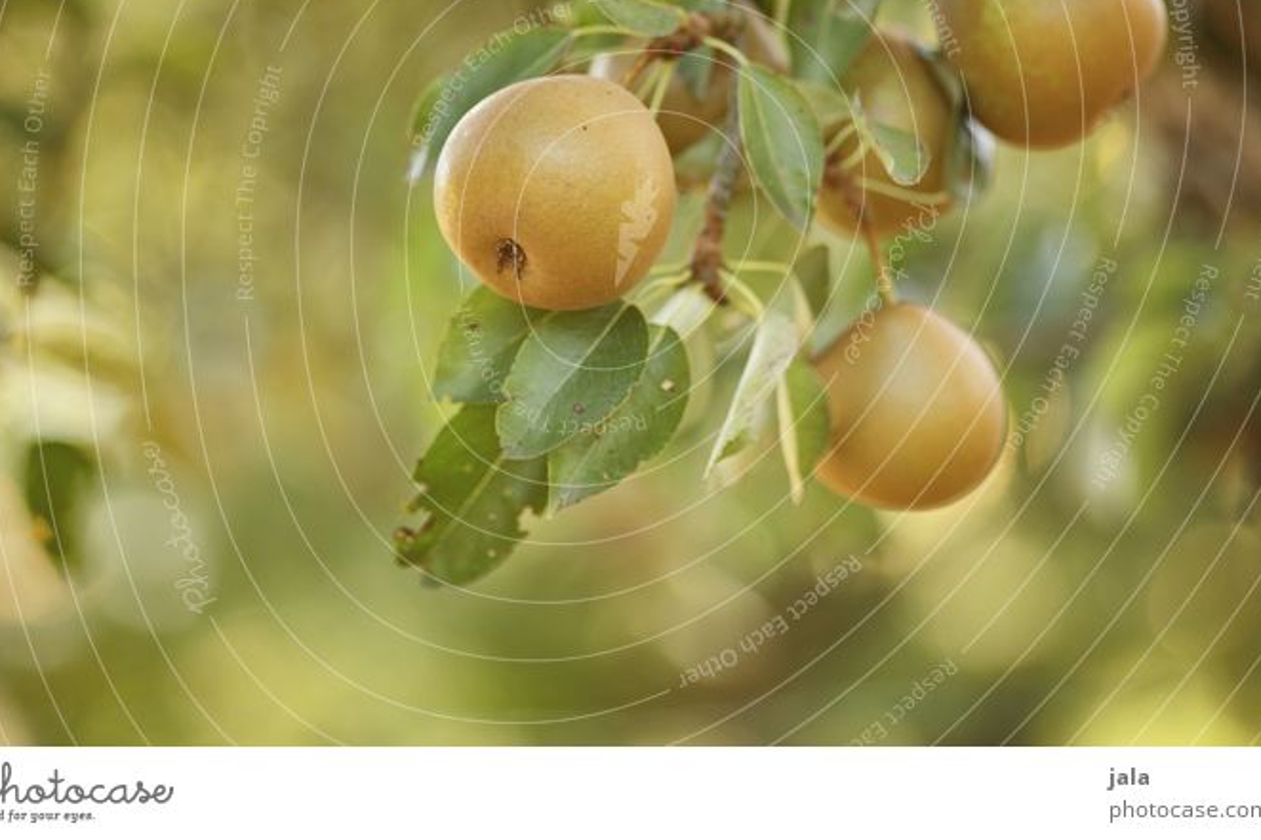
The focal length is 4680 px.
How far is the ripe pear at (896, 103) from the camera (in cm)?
100.1
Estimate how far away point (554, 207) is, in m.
0.925
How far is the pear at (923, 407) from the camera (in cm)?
98.1
